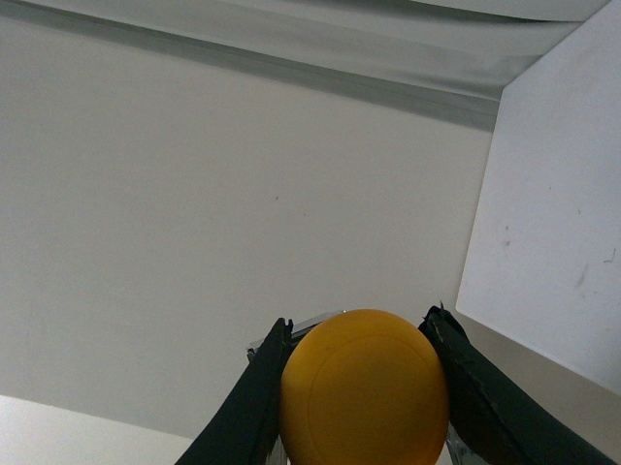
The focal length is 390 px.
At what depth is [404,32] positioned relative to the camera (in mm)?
647

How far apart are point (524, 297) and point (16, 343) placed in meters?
1.02

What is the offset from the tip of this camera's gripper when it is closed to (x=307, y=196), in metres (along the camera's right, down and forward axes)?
(-0.017, -0.110, 0.726)

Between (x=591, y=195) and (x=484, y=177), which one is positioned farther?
(x=484, y=177)

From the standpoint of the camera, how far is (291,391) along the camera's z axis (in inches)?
3.01

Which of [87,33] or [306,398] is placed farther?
[87,33]

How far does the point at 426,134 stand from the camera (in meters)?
0.82

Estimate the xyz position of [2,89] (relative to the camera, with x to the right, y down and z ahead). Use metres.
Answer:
(-0.670, -0.321, 0.831)

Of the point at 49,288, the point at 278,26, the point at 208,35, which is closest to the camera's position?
the point at 278,26

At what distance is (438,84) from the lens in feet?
2.63

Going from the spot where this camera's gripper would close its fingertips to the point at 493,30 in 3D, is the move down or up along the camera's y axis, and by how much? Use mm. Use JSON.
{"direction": "up", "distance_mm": 350}

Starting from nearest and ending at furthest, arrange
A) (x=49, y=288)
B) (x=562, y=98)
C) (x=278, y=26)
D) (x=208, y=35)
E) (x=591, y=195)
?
(x=591, y=195), (x=562, y=98), (x=278, y=26), (x=208, y=35), (x=49, y=288)

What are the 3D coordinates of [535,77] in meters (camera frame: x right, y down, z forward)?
(0.396, -0.282, 0.676)

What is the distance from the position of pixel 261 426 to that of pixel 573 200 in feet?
1.87

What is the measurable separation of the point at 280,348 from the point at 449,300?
2.641 ft

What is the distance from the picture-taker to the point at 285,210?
0.83 metres

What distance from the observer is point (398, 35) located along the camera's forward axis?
656 millimetres

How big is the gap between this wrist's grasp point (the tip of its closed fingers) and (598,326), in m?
0.44

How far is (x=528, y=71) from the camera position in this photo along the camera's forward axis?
0.71 metres

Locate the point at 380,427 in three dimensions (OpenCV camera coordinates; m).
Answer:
(0.013, 0.036, 0.073)

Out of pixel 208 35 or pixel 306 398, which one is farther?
pixel 208 35

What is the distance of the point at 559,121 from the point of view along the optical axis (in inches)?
22.60

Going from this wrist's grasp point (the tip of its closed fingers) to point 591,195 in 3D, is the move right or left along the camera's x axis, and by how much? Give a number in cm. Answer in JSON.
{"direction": "right", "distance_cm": 33.8}

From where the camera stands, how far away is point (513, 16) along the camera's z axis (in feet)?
1.86

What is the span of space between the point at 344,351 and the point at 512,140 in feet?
2.50

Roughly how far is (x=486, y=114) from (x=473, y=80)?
0.09m
